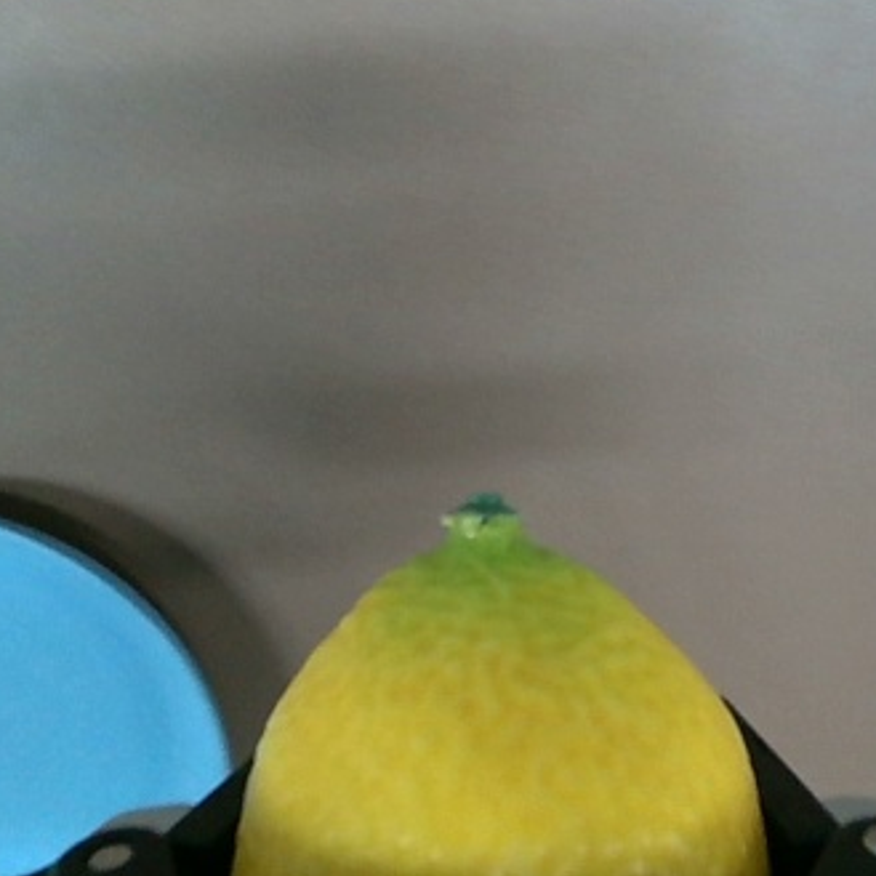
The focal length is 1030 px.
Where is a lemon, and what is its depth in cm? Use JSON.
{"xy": [507, 794], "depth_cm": 9.5}
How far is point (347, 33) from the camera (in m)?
0.31
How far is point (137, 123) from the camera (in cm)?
31.7
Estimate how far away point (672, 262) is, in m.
0.32
